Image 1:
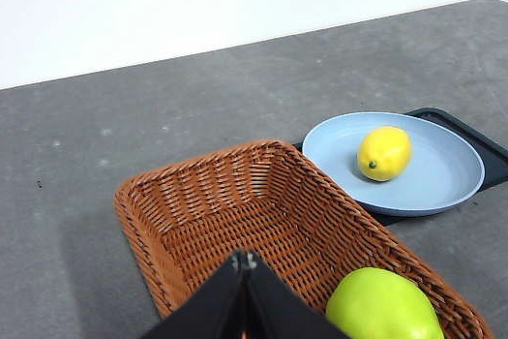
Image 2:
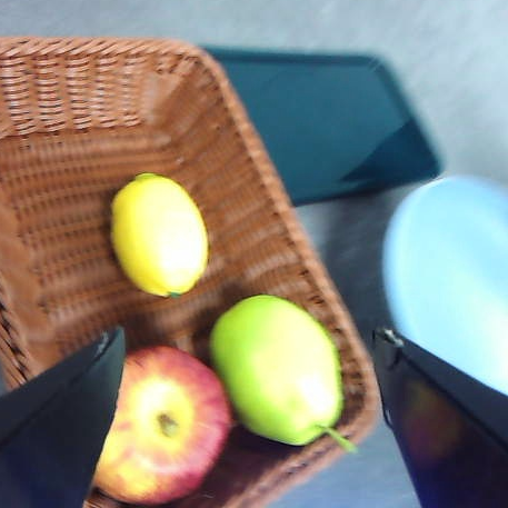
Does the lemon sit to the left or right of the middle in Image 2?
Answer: left
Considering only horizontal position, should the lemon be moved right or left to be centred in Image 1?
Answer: left
